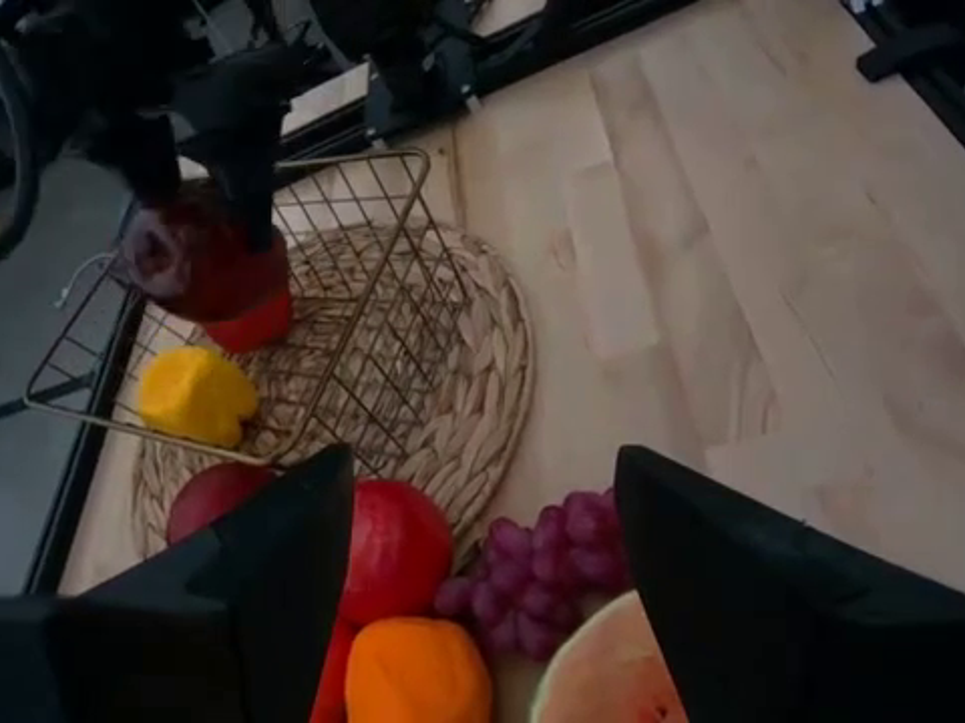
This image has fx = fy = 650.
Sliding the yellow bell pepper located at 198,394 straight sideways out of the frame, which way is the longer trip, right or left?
right

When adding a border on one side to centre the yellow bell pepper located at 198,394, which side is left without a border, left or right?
right

